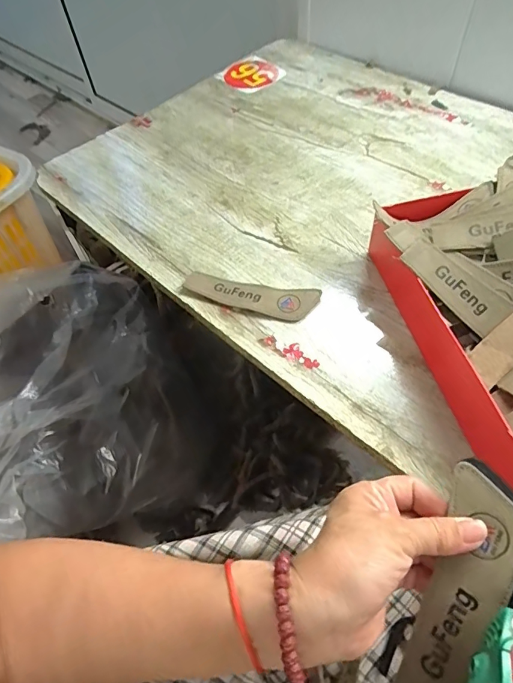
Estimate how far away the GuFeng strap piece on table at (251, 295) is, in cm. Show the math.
Edges: (182, 285), (318, 304)
Physical span ≈ 15.8 cm
Span in pixels = √((318 − 182)² + (304 − 285)²) = 137 px
Focal length ≈ 430 px
Distance = focal length × physical span / span in pixels = 430 × 15.8 / 137 = 49.6 cm
